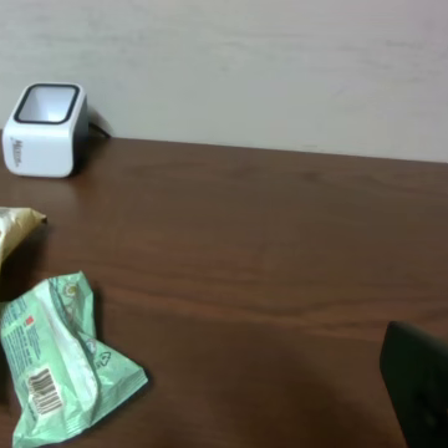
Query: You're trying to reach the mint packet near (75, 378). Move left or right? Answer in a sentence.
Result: The lateral correction needed for the mint packet near (75, 378) is to the left.
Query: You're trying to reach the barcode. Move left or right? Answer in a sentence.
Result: The lateral correction needed for the barcode is to the left.
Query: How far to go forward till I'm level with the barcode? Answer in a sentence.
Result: The forward offset of the barcode from the gripper's fingertips along the gripper's pointing direction is 9.2 centimeters.
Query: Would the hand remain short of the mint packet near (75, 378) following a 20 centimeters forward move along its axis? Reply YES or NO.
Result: NO.
